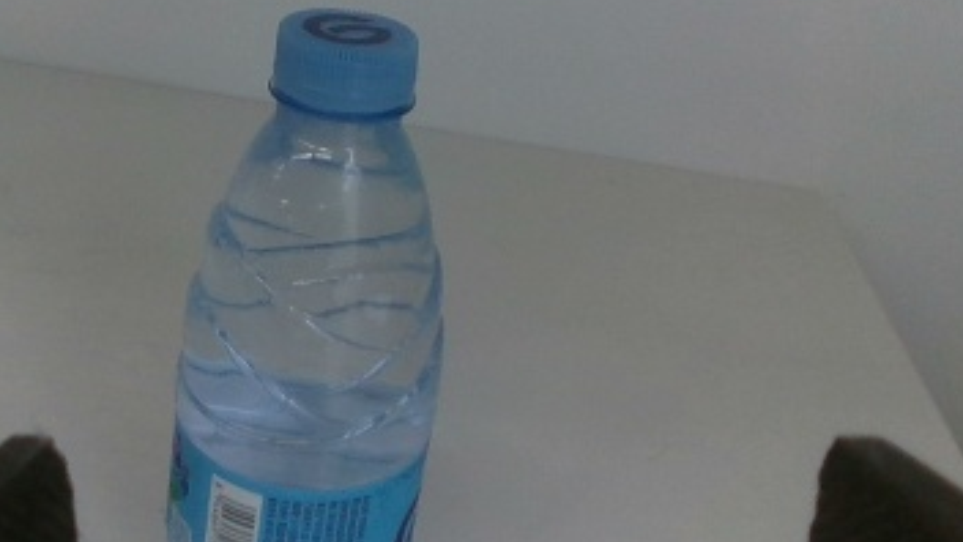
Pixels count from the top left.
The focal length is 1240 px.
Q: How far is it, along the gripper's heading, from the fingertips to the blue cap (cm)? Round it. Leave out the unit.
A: 16
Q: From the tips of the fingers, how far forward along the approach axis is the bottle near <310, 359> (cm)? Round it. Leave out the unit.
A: 14
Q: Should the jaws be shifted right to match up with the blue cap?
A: no
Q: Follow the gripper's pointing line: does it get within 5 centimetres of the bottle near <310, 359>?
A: no
